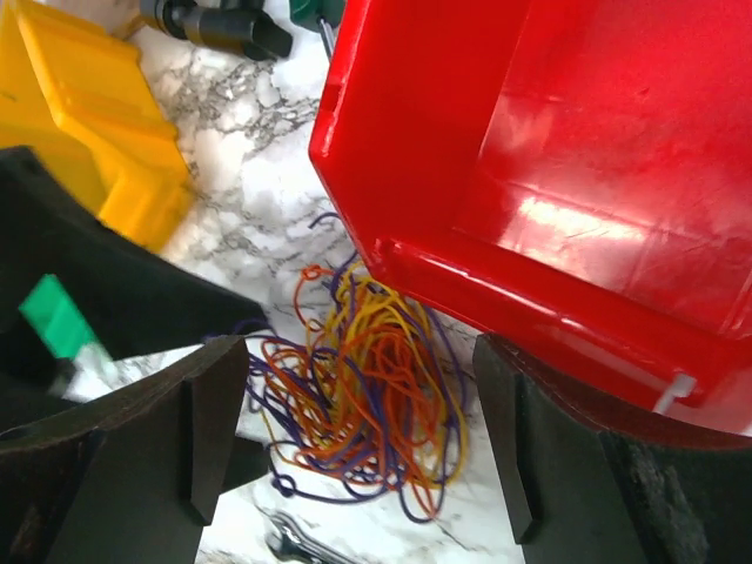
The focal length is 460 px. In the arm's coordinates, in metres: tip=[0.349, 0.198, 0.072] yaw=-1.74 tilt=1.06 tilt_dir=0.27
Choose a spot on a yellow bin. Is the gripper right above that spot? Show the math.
Yellow bin: at (76, 100)
Where the gripper would land: (448, 334)
Offset right in the image ≈ -0.202 m
Offset up in the image ≈ 0.134 m
Image right, in the arm's axes = (cos(yaw), sin(yaw)) = (cos(-1.74), sin(-1.74)) = (-0.168, -0.986)
Image up, in the arm's axes = (-sin(yaw), cos(yaw)) = (0.986, -0.168)
Move = offset right × image right + offset up × image up = -0.202 × (-0.168, -0.986) + 0.134 × (0.986, -0.168) = (0.166, 0.177) m
New position = tip + move = (0.349, 0.198) + (0.166, 0.177) = (0.515, 0.375) m
Distance to move = √(0.166² + 0.177²) = 0.243 m
Lined up (within 0.02 m)? 0.243 ≥ 0.02, so no
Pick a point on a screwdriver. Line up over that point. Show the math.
Screwdriver: at (320, 17)
Where the gripper would land: (448, 334)
Offset right in the image ≈ -0.054 m
Offset up in the image ≈ 0.150 m
Image right, in the arm's axes = (cos(yaw), sin(yaw)) = (cos(-1.74), sin(-1.74)) = (-0.168, -0.986)
Image up, in the arm's axes = (-sin(yaw), cos(yaw)) = (0.986, -0.168)
Move = offset right × image right + offset up × image up = -0.054 × (-0.168, -0.986) + 0.150 × (0.986, -0.168) = (0.157, 0.028) m
New position = tip + move = (0.349, 0.198) + (0.157, 0.028) = (0.506, 0.226) m
Distance to move = √(0.157² + 0.028²) = 0.159 m
Lined up to begin with (within 0.02 m)? 0.159 ≥ 0.02, so no
